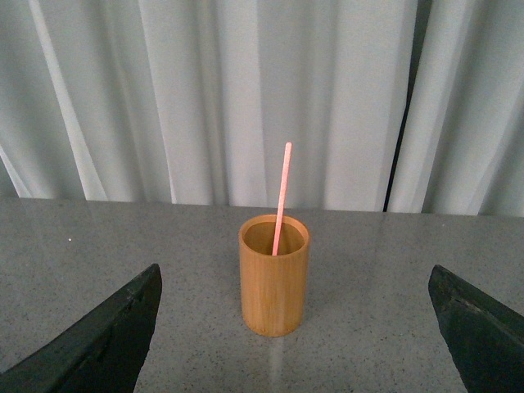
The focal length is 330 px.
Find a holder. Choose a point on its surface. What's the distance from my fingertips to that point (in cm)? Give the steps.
Where the fingertips would meet: pixel (288, 273), depth: about 10.0 cm
Holder: pixel (274, 274), depth: about 34.7 cm
Forward = object depth - fingertip depth = 34.7 - 10.0 = 24.7 cm
Right of the fingertips: about 0.5 cm
Down from the fingertips: about 5.6 cm
Distance = sqrt(forward^2 + right^2 + down^2) = sqrt(24.7^2 + 0.5^2 + 5.6^2) = 25.3 cm
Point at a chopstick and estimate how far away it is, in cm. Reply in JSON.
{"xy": [282, 197], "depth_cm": 39.6}
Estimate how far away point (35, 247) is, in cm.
56.5
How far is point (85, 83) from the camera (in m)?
0.561
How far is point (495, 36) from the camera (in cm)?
50.7
